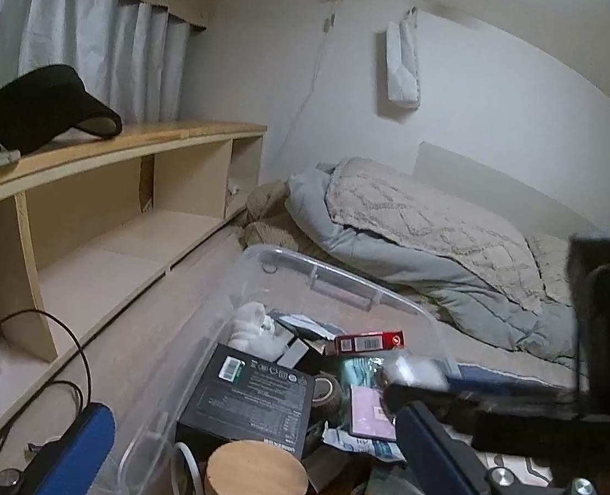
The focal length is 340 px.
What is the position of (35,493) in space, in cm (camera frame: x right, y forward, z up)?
(-6.1, 4.2, -5.4)

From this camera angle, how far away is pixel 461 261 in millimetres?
809

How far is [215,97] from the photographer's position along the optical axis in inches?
46.78

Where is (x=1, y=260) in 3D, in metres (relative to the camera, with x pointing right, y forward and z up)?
(-0.367, 0.291, 0.005)

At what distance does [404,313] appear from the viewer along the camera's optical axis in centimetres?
43.0

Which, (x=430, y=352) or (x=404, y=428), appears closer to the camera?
(x=404, y=428)

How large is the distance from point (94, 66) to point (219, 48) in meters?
0.617

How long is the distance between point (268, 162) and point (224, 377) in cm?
108.5

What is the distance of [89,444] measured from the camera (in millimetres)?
71

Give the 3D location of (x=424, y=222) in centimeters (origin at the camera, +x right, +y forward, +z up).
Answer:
(31.8, 86.1, 7.5)

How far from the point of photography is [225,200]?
0.969 m

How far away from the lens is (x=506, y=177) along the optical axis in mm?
1120

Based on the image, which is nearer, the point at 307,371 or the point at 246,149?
the point at 307,371

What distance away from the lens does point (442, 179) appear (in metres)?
1.175

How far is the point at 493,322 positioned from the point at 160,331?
0.791 meters

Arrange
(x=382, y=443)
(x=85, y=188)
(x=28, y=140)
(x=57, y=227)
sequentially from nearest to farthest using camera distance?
(x=382, y=443)
(x=28, y=140)
(x=57, y=227)
(x=85, y=188)

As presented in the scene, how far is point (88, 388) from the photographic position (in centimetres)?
36.0

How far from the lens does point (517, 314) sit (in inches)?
30.53

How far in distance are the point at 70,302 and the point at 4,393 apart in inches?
9.17

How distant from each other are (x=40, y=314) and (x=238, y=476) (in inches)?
13.33

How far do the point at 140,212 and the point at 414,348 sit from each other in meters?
0.863

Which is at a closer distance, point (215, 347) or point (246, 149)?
point (215, 347)

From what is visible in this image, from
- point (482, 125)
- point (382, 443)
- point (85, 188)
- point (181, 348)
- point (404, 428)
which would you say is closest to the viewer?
point (404, 428)
